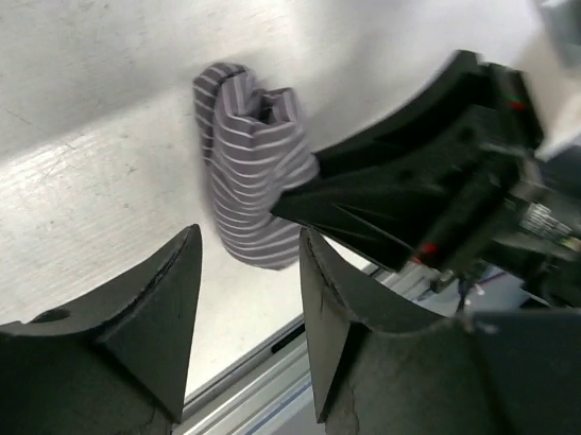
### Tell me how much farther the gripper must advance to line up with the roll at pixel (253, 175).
5.4 cm.

